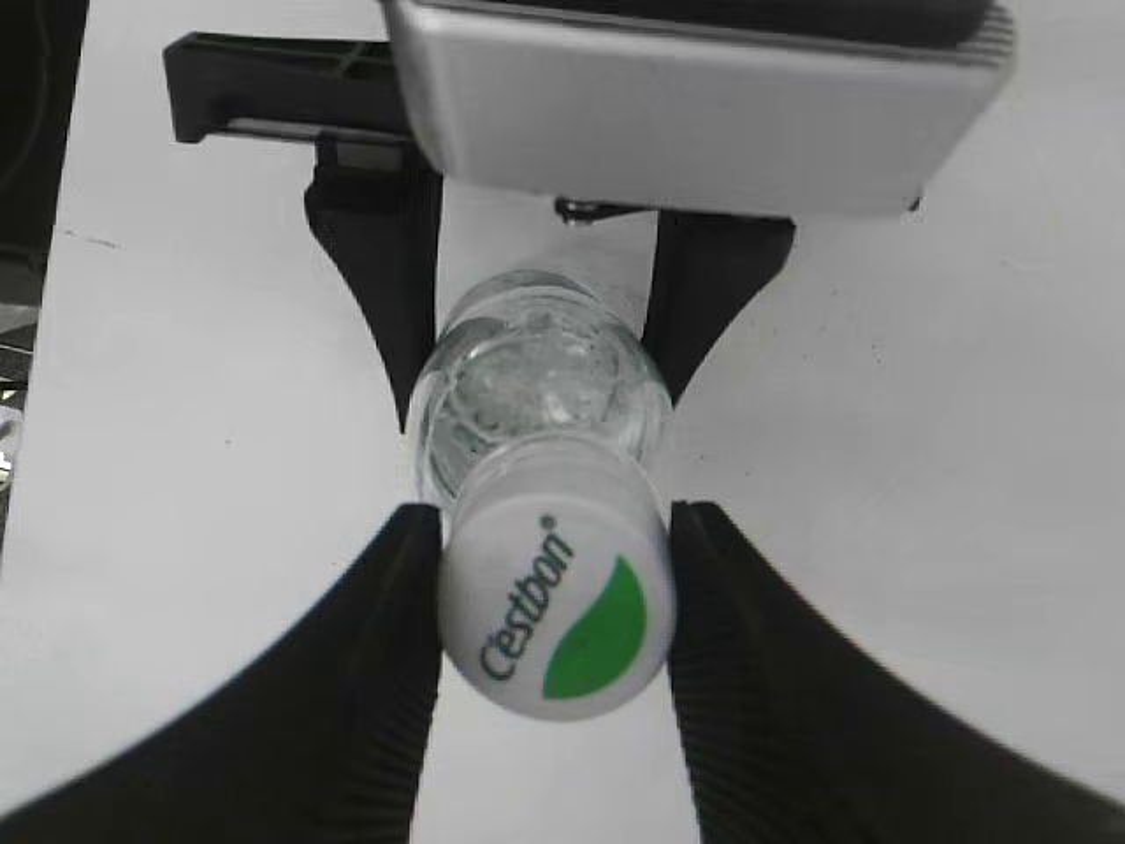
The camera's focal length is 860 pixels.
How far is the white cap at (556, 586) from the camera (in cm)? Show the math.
True size ≈ 3.6 cm
Opposite edges: (556, 435), (556, 720)
Size in pixels = 720 - 435 = 285 px
Distance = focal length * true size / size in pixels = 860 * 3.6 / 285 = 10.9 cm
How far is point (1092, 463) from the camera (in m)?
0.303
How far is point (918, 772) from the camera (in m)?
0.063
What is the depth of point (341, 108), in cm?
17.3
